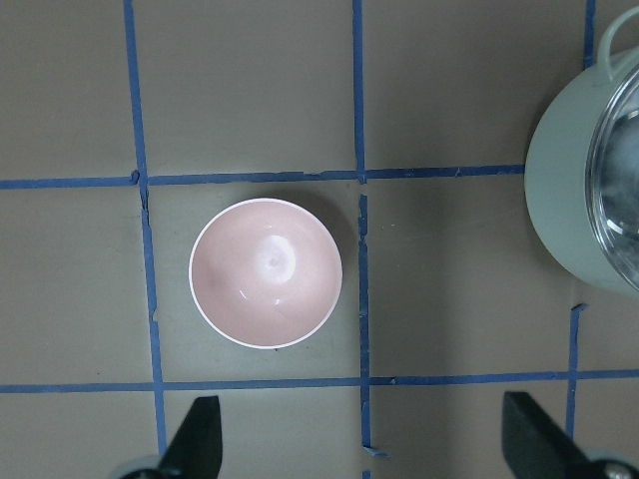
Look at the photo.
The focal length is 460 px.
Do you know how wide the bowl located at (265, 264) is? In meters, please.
Just about 0.155 m.
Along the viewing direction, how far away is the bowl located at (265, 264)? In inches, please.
That's 20.2 in.
